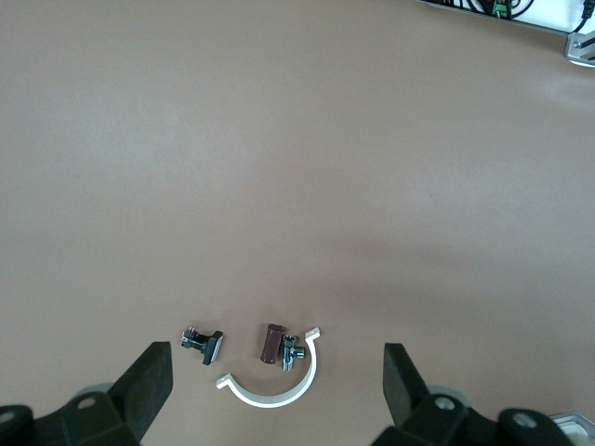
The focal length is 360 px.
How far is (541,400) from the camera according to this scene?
68.5 cm

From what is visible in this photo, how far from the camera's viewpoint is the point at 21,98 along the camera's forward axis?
0.56 meters

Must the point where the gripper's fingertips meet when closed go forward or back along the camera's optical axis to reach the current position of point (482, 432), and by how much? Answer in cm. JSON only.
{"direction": "back", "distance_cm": 6.5}

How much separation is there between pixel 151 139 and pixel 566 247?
0.76 meters

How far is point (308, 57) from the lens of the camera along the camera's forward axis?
590 millimetres

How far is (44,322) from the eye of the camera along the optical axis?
1.975 ft

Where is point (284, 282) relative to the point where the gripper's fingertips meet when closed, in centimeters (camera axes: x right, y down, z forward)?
(-1.6, 3.3, 46.0)

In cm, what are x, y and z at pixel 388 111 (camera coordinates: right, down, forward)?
(14.9, -19.5, 60.8)

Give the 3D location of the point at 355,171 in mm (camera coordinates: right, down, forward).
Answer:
(94, -95, 614)

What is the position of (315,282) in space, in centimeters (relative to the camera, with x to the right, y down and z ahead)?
(2.6, 9.6, 62.8)

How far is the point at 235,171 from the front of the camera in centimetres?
59.9

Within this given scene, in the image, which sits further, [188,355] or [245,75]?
[188,355]

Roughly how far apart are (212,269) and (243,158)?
0.20 metres

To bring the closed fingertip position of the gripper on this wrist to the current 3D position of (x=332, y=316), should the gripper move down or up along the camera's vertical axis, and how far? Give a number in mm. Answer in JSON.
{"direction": "down", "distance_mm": 96}

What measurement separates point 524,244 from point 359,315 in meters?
0.33

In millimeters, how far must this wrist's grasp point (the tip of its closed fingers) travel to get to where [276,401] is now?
523

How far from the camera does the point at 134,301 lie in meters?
0.61

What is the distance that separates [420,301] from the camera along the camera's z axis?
25.41 inches

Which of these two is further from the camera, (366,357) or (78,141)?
(366,357)

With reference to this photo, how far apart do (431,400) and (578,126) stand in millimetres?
736

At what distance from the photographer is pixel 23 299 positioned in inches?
23.45

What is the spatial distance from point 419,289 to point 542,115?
37.5 cm

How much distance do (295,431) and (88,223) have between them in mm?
513

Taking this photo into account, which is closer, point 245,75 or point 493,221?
point 245,75

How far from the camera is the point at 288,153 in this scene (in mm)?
603
